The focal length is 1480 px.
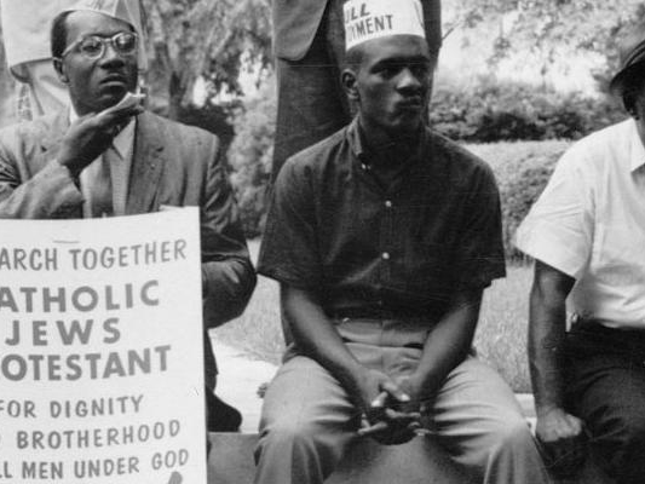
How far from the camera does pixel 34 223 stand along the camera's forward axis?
3361 millimetres

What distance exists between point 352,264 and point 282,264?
0.65ft

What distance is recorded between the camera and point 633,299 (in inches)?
160

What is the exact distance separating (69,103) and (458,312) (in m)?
1.45

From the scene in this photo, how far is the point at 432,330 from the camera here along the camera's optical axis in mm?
4017

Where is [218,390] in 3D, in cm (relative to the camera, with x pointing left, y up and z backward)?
(35, -50, -499)

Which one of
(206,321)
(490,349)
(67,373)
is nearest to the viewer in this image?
(67,373)

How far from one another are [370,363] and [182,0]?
2.72 m

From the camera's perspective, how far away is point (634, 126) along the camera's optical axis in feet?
13.6

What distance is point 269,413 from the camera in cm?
379

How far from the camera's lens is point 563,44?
6569 millimetres

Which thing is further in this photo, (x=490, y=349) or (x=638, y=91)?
(x=490, y=349)

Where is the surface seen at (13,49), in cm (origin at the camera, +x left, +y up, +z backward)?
(101, 63, -484)

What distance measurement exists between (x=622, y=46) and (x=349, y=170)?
83 centimetres

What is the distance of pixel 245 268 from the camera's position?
4.10 metres

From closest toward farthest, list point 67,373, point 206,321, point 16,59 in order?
point 67,373, point 206,321, point 16,59

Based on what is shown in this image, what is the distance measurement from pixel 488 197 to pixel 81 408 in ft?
4.42

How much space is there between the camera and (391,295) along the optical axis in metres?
4.07

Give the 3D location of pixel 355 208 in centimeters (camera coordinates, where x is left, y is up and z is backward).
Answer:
(-9, 9, -407)

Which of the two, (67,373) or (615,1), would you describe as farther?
(615,1)

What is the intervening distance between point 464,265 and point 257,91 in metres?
2.85

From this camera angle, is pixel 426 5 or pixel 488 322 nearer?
pixel 426 5

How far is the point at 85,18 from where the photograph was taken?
4.07 metres
